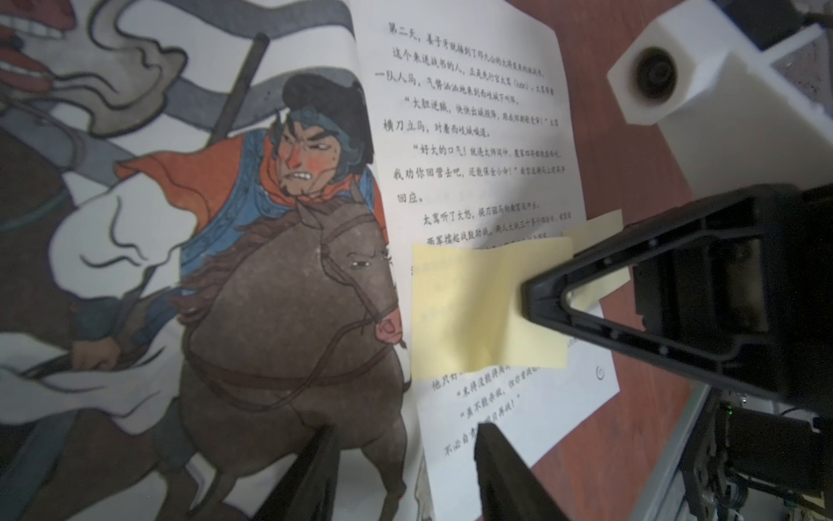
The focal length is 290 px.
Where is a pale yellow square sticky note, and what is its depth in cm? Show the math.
Location: (469, 311)
Endpoints: (489, 249), (496, 364)
Span in the image = sqrt((496 - 489)**2 + (364 - 249)**2) = 115 px
True span ~ 5.1 cm
Depth = focal length * true span / span in the image = 290 * 5.1 / 115 = 12.9 cm
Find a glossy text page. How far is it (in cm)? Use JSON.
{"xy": [473, 135], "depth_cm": 13.5}
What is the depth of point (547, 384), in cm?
16.2
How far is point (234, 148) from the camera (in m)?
0.083
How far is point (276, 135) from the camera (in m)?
0.088
